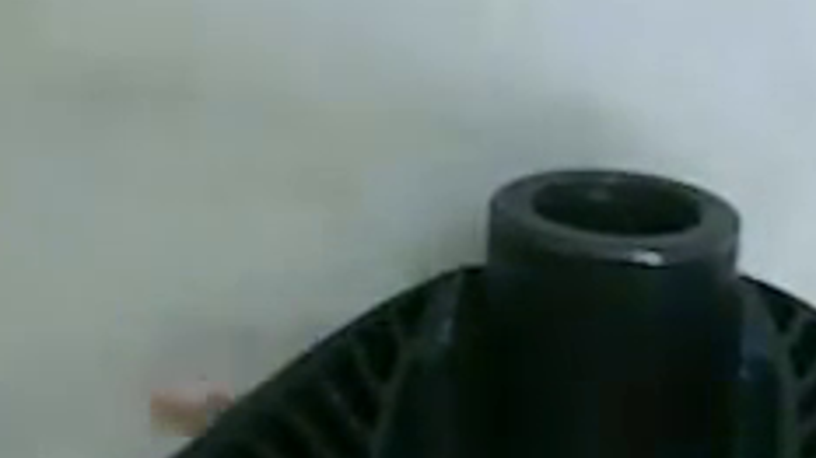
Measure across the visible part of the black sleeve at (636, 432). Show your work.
Real span ≈ 2.1 cm
Edges: (474, 424), (739, 438)
Apparent span = sqrt((739 - 474)^2 + (438 - 424)^2) = 265 px
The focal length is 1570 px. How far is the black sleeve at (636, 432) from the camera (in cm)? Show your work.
Distance from the camera = focal length * real span / apparent span = 1570 * 2.1 / 265 = 12.4 cm
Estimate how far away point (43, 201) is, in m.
0.141
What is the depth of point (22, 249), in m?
0.141
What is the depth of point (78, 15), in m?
0.141
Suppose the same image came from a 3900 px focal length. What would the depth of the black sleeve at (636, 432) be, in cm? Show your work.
Distance from the camera = focal length * real span / apparent span = 3900 * 2.1 / 265 = 30.9 cm
